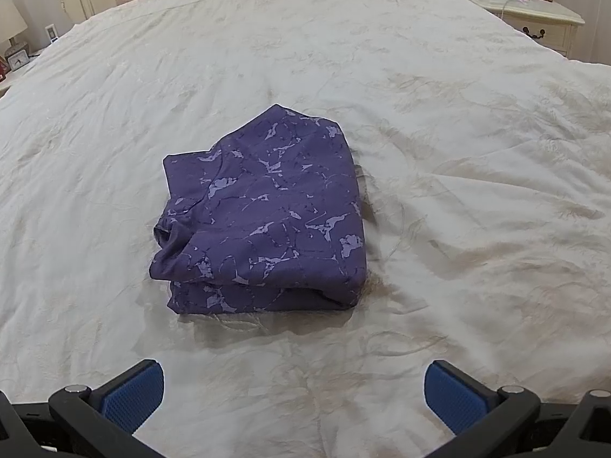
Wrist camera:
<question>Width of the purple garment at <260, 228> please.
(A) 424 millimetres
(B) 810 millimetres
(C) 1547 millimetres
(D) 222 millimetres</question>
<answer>(D) 222 millimetres</answer>
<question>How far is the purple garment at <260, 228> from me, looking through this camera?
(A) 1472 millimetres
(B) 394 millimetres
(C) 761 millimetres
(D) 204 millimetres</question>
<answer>(B) 394 millimetres</answer>
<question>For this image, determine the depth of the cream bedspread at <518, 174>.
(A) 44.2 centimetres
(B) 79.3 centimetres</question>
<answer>(A) 44.2 centimetres</answer>
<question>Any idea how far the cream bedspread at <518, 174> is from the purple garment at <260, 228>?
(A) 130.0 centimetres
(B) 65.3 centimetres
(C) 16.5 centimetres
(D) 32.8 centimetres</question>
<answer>(D) 32.8 centimetres</answer>
